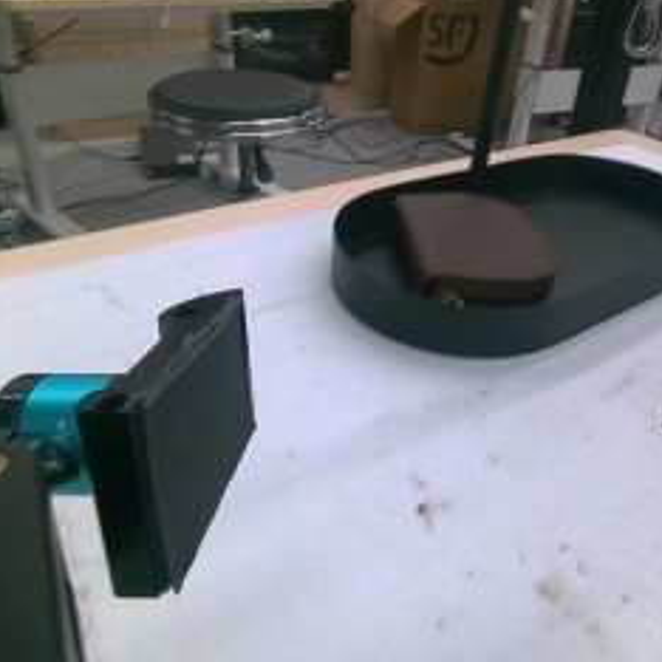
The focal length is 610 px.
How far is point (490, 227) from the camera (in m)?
0.36
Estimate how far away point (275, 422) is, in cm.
25.5
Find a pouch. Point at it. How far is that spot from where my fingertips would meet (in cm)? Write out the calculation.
Where the fingertips would meet: at (463, 356), depth ≈ 11.2 cm
Pouch: at (473, 247), depth ≈ 34.1 cm
Ahead = object depth − fingertip depth = 34.1 − 11.2 = 22.9 cm
Right of the fingertips ≈ 2.8 cm
Down from the fingertips ≈ -4.7 cm
Total distance = √(ahead² + right² + down²) = √(22.9² + 2.8² + (-4.7)²) = 23.5 cm
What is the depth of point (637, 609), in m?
0.20
